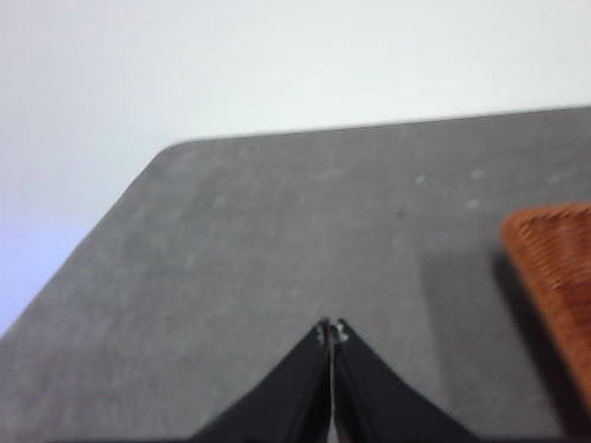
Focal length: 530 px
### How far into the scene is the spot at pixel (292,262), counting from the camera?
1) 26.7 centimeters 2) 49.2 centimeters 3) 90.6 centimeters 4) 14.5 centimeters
2

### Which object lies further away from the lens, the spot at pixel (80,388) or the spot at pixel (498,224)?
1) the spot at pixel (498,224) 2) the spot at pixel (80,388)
1

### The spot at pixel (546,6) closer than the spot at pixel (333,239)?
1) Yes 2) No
2

